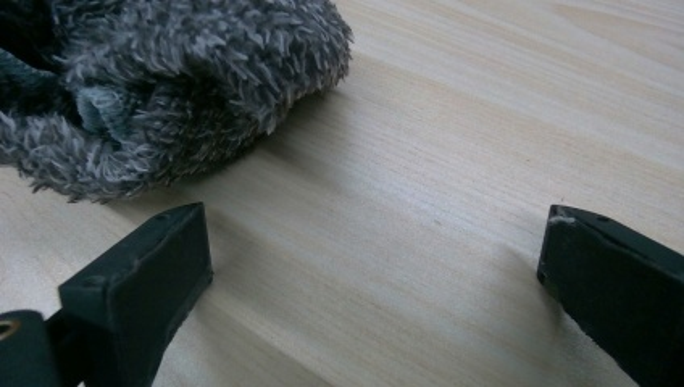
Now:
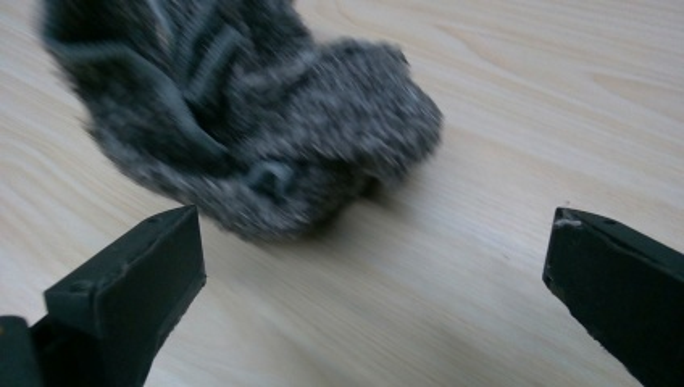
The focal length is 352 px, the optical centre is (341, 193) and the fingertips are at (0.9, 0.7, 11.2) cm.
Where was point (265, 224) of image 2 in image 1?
[89, 176]
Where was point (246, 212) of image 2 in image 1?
[61, 159]
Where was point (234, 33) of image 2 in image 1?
out of view
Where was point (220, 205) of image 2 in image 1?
[21, 149]
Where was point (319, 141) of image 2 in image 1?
[140, 46]
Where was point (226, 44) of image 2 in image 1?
out of view
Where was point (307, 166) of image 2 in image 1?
[151, 94]
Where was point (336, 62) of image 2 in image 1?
out of view
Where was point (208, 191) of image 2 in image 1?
[5, 131]
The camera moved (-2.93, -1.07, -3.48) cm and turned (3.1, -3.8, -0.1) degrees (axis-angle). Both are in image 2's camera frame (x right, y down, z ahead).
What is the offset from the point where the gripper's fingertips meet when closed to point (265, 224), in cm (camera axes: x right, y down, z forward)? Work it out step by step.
Same point in image 1: (89, 176)
Lens distortion: small
With the camera's turn undone = (89, 176) rotated by (-3.1, 3.8, 0.1) degrees = (123, 195)
Shift in x = 123 - 265 = -142 px
Pixels from centre = 123 - 341 = -218 px
Depth = (focal length * move right - pixels from centre * move ahead) / shift = (352 * (-2.93) - (-218) * (-3.48)) / (-142) = (-1031.36 - 758.64) / (-142) = -1790 / (-142) = 12.6 cm
Right of the camera = (x - centre x) * depth / focal length = (265 - 341) * 12.6 / 352 = -2.7 cm
Down from the camera = (y - centre y) * depth / focal length = (224 - 193) * 12.6 / 352 = 1.1 cm
Offset = (right, down, depth) - fingertips = (-2.7, 1.1, 12.6) - (0.9, 0.7, 11.2) = (-3.6, 0.4, 1.4) cm
Between the fingers? maybe
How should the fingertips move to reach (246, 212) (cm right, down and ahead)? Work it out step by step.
Same point in image 1: (61, 159)
Lens distortion: small
With the camera's turn undone = (61, 159) rotated by (-3.1, 3.8, 0.1) degrees = (98, 179)
Shift in x = 98 - 246 = -148 px
Pixels from centre = 98 - 341 = -243 px
Depth = (focal length * move right - pixels from centre * move ahead) / shift = (352 * (-2.93) - (-243) * (-3.48)) / (-148) = (-1031.36 - 845.64) / (-148) = -1877 / (-148) = 12.7 cm
Right of the camera = (x - centre x) * depth / focal length = (246 - 341) * 12.7 / 352 = -3.4 cm
Down from the camera = (y - centre y) * depth / focal length = (212 - 193) * 12.7 / 352 = 0.7 cm
Offset = (right, down, depth) - fingertips = (-3.4, 0.7, 12.7) - (0.9, 0.7, 11.2) = (-4.3, 0.0, 1.5) cm
Between the fingers? maybe
